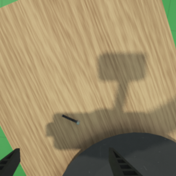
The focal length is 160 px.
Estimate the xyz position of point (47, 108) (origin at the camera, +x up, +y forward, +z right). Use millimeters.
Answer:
(-29, 224, -58)

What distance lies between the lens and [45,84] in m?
0.219

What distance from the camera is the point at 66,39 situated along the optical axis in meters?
0.213

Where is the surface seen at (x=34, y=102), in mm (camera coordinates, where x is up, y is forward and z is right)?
(-20, 221, -74)

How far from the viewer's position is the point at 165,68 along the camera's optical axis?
0.236 metres

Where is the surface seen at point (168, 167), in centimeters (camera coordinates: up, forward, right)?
(-12.0, 25.3, 12.1)

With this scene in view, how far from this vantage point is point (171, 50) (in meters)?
0.233

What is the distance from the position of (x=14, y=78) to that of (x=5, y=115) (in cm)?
5.4

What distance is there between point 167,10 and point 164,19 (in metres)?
0.013

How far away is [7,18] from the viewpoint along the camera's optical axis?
0.655 ft

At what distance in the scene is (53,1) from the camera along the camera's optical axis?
204 millimetres

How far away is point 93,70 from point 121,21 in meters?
0.074

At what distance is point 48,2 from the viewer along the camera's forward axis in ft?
0.666

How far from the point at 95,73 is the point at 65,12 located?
8.9cm

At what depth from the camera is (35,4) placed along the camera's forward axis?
20.1cm

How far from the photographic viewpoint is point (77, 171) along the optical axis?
0.229m
